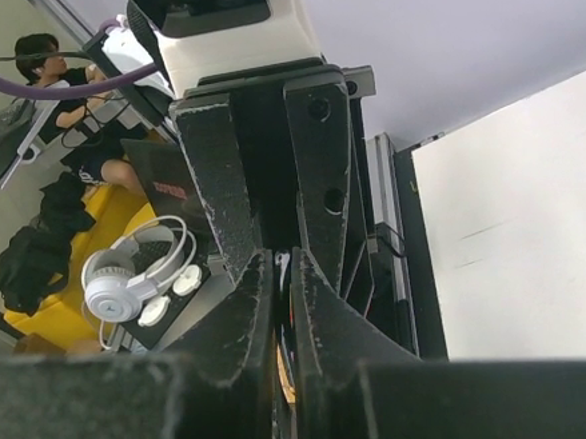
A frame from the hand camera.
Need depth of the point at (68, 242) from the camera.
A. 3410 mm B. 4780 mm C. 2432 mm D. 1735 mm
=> C
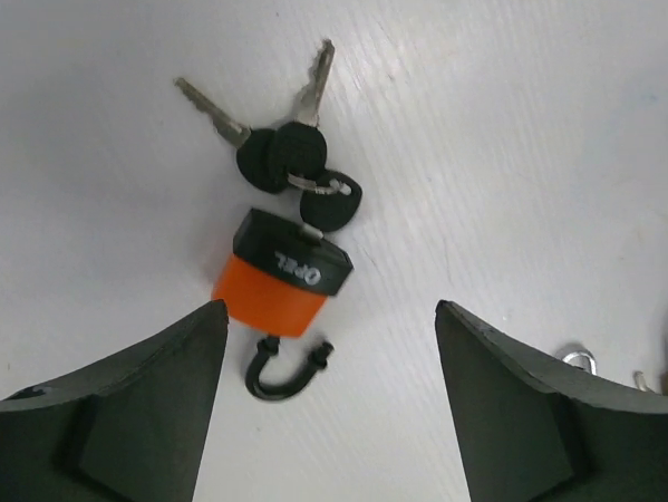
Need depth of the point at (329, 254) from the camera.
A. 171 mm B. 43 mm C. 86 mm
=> A
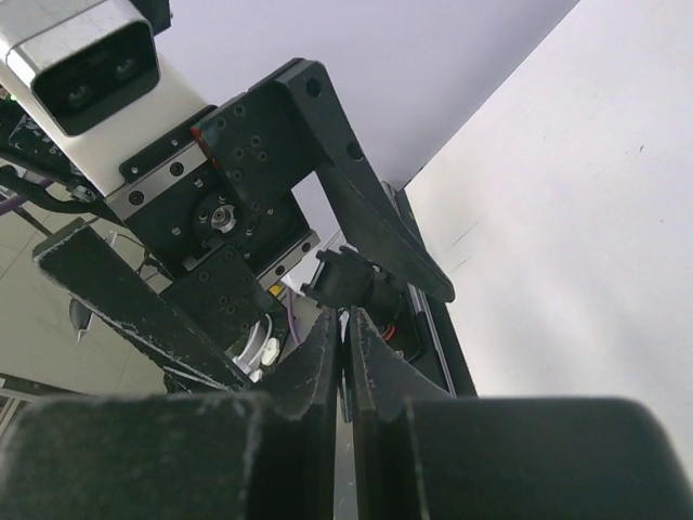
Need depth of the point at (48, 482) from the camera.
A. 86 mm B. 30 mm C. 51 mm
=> B
